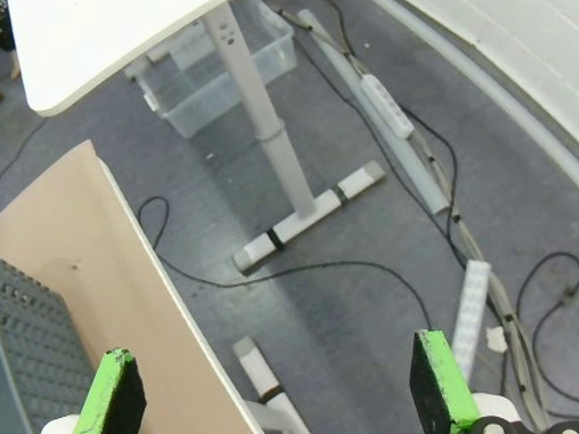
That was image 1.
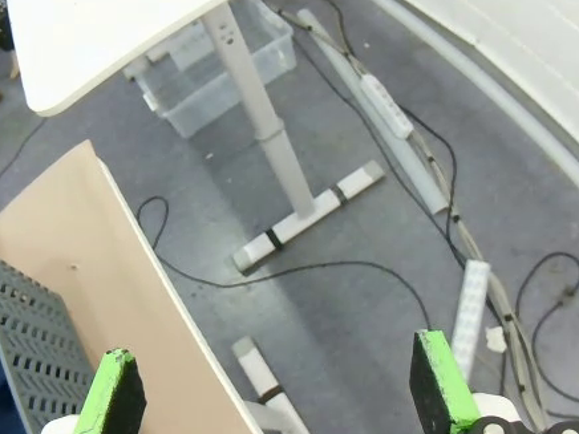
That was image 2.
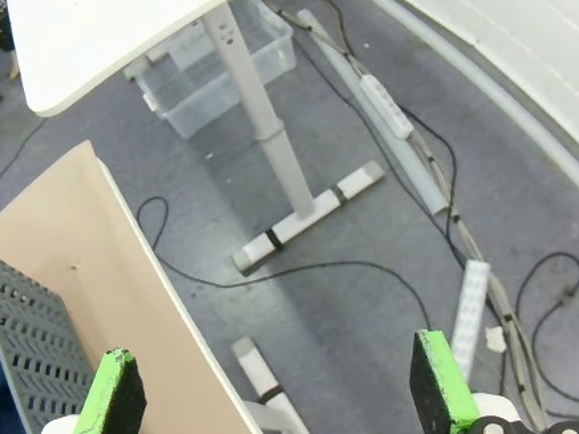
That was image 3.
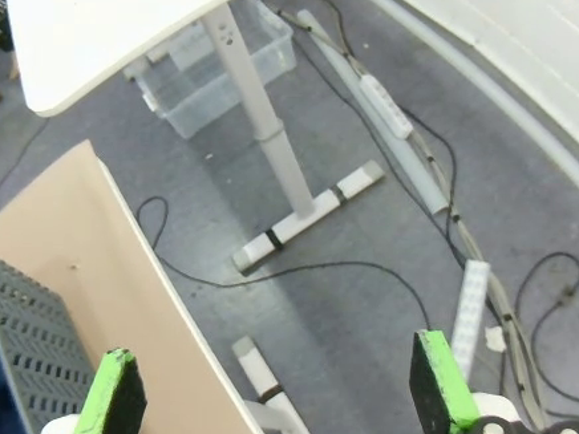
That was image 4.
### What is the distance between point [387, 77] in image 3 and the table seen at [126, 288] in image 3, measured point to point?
The distance is about 1.36 m.

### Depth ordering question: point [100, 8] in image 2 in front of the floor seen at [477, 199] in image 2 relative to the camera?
yes

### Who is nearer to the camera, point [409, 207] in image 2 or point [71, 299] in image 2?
Point [71, 299] in image 2, I think.

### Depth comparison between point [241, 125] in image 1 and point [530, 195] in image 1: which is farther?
It's point [241, 125] in image 1.

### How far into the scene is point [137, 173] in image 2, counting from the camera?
It's 1.65 m away.

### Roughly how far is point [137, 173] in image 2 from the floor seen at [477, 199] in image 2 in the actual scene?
They're about 1.13 m apart.

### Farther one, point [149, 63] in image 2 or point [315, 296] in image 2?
Point [149, 63] in image 2, I'd say.

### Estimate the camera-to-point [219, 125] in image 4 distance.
Looks like 1.65 m.

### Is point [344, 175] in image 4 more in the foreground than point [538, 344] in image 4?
no

